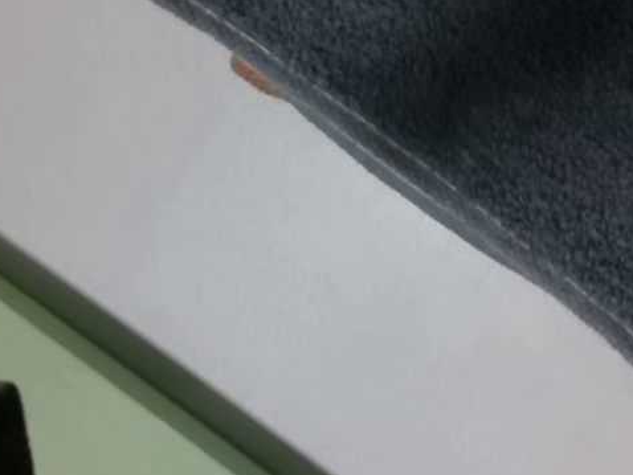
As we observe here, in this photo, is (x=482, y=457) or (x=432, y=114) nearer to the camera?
(x=432, y=114)

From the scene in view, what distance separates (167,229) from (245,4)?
85mm

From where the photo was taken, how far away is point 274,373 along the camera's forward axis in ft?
0.785

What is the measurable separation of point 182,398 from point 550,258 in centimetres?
14.2

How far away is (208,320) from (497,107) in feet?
0.389

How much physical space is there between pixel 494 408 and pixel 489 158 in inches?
2.98

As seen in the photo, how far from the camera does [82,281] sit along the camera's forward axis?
262 millimetres

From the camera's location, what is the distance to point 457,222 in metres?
0.171

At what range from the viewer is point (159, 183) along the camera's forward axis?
9.19 inches

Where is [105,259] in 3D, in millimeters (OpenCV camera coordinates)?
(-66, 7, 255)

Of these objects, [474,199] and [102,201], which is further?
[102,201]

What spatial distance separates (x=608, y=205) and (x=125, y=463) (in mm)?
190

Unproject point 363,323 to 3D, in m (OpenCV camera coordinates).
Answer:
(0.013, 0.023, 0.218)

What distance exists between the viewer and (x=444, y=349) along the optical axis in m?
0.210

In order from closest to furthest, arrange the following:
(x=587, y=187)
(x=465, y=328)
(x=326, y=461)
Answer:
(x=587, y=187) < (x=465, y=328) < (x=326, y=461)

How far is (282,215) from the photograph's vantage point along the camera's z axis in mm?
218

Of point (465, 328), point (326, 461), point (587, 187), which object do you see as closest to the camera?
point (587, 187)

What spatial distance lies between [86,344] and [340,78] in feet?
0.478

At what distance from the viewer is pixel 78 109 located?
23.8 centimetres

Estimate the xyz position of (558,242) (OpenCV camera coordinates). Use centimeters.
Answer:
(4.8, 0.1, 16.1)

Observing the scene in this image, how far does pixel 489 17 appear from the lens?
0.159m

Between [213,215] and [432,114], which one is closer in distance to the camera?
[432,114]

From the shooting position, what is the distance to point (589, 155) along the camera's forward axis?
158 millimetres
